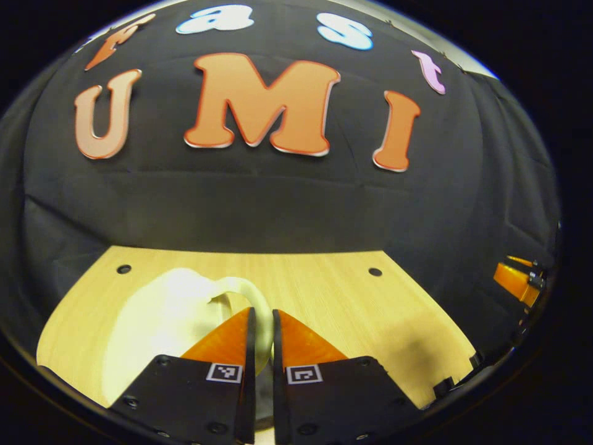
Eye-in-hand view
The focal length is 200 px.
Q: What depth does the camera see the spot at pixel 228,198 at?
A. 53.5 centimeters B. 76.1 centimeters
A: A
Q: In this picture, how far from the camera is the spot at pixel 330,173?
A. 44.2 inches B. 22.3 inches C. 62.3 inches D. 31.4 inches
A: B
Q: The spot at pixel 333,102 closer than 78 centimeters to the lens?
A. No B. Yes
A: B
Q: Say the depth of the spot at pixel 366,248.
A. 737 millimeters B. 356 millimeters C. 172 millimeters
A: A
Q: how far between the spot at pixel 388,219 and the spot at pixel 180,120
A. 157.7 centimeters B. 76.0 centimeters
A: B
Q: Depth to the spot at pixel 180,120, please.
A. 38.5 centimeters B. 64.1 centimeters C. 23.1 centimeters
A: A
